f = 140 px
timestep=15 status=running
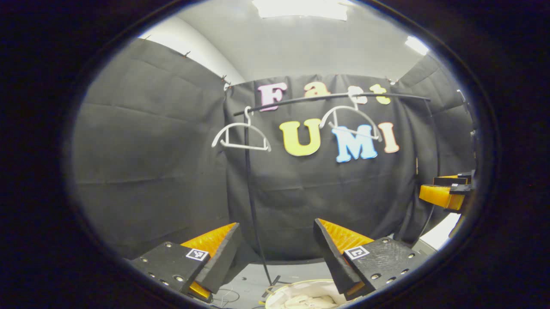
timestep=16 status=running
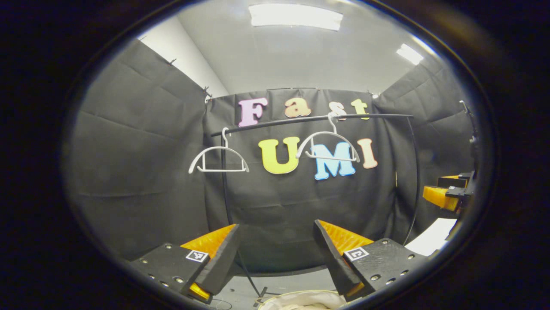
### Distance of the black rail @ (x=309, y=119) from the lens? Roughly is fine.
About 0.52m

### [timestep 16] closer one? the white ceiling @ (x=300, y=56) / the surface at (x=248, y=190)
The surface at (x=248, y=190)

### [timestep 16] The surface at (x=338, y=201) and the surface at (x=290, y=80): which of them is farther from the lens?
The surface at (x=290, y=80)

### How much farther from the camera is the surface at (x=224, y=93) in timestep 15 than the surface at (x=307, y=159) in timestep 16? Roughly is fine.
0.25m

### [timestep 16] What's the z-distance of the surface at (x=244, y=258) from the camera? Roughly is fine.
About 0.84m

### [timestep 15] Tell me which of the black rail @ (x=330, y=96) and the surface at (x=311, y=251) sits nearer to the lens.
The black rail @ (x=330, y=96)

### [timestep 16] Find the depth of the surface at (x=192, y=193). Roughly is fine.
About 0.84m

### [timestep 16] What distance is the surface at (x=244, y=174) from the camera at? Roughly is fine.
About 1.03m

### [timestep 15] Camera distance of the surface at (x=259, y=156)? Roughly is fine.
About 1.06m

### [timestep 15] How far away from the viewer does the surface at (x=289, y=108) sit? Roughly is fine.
About 1.10m

